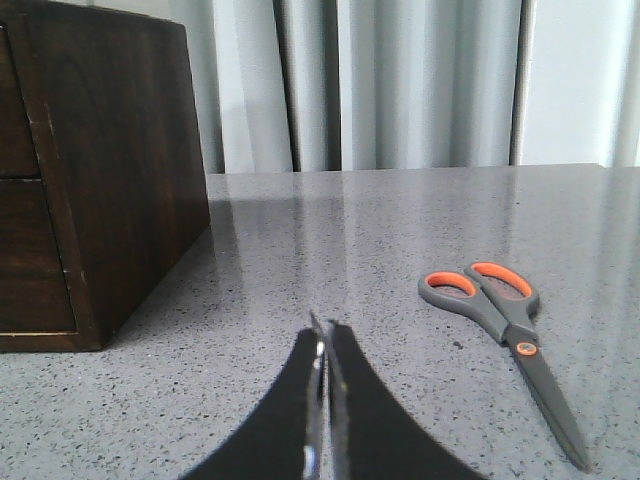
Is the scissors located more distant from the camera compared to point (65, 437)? yes
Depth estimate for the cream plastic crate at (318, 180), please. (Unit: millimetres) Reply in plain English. There isn't a cream plastic crate in this view.
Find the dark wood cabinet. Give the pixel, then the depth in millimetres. (131, 170), 354 millimeters
